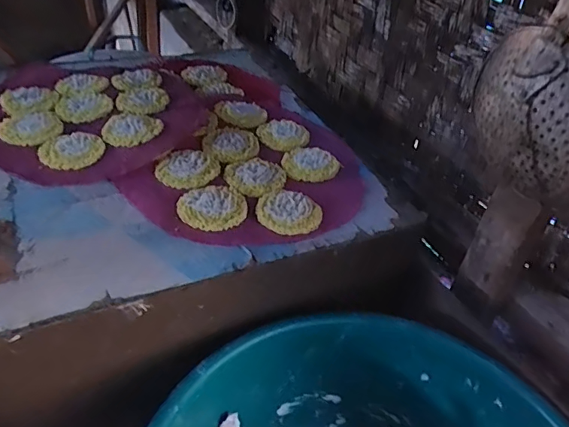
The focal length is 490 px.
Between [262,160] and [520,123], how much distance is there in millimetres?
329

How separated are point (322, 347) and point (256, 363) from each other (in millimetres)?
87

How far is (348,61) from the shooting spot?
99.8 cm

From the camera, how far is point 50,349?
44.6 centimetres

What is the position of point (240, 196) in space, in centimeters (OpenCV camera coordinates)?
(-5.4, -2.1, 60.0)

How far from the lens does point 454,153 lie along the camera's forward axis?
811 mm

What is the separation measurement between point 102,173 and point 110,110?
14.3 centimetres

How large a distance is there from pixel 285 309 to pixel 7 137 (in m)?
0.426

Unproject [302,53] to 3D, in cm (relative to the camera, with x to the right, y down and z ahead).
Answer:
(4.3, -38.1, 116.3)

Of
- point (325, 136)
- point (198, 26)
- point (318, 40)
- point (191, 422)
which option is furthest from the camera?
point (198, 26)

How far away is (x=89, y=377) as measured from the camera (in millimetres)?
496

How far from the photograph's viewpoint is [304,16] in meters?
1.102

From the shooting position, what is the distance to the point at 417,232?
0.607 m

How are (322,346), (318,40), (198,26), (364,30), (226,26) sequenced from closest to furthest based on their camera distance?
(322,346), (364,30), (318,40), (226,26), (198,26)

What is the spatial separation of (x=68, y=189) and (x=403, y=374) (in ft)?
1.514

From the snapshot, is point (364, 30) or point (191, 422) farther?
point (364, 30)

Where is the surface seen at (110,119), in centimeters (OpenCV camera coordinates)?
(-24.5, -13.2, 68.6)

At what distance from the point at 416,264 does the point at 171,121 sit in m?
0.394

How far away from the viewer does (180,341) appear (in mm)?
526

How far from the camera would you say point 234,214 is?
0.574 metres

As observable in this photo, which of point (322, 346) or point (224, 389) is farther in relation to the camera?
point (322, 346)

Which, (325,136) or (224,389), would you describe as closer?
(224,389)

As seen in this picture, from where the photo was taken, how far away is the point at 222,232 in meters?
0.558
